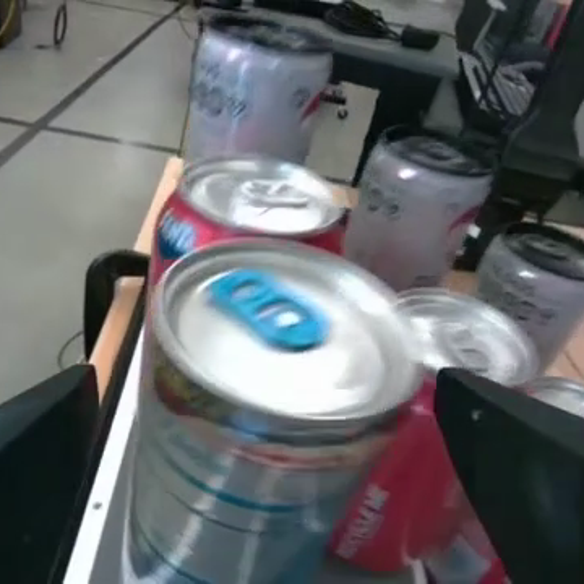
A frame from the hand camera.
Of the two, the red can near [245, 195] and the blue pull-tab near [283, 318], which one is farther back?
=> The red can
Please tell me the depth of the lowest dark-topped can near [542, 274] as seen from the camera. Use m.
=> 0.251 m
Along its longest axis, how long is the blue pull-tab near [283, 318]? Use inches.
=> 0.9 in
